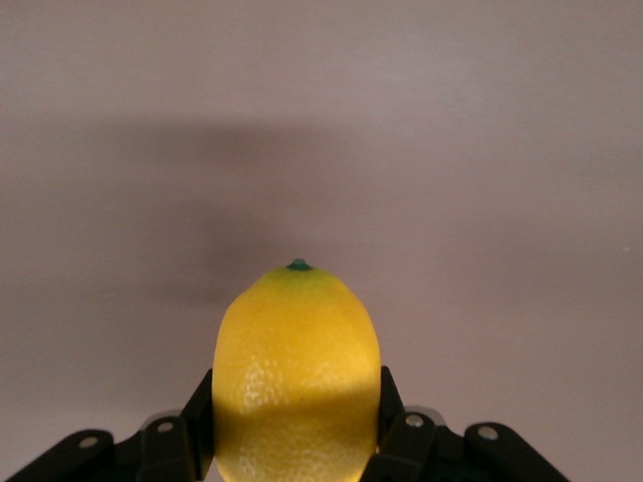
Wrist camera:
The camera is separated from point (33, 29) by twenty-seven centimetres.
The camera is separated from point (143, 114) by twenty-nine centimetres.
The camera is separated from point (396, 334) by thirty-four centimetres.
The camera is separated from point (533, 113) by twenty-eight centimetres.
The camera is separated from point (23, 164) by thirty centimetres.
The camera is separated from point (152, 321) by thirty-four centimetres.
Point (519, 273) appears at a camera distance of thirty-two centimetres.
